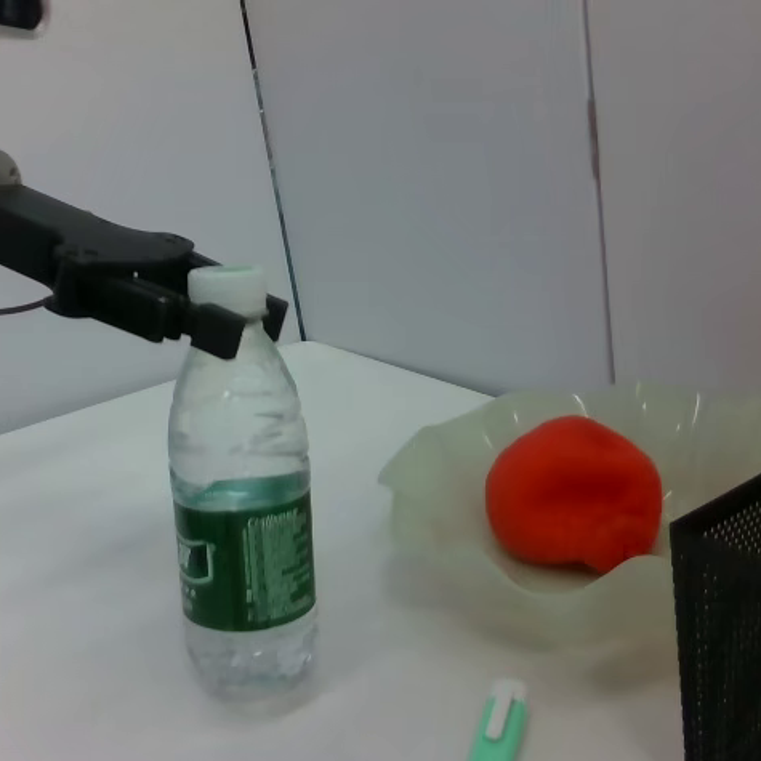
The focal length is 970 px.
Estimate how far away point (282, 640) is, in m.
0.42
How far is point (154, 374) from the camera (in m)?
0.92
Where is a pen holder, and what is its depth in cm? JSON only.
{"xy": [723, 689], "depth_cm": 29.0}
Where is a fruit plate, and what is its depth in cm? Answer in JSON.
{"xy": [710, 444], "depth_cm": 51.6}
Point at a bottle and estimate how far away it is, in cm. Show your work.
Pixel: (239, 444)
Edge pixels: (224, 268), (257, 699)
Span in the image = sqrt((257 - 224)**2 + (699 - 268)**2) = 432 px
Real span ~ 19.1 cm
Distance = focal length * real span / span in the image = 970 * 19.1 / 432 = 42.9 cm
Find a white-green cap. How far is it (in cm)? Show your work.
Pixel: (236, 289)
Edge pixels: (189, 291), (265, 291)
Span in the image = 265 - 189 = 76 px
Real span ~ 3.1 cm
Distance = focal length * real span / span in the image = 970 * 3.1 / 76 = 39.6 cm
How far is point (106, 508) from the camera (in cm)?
65.9
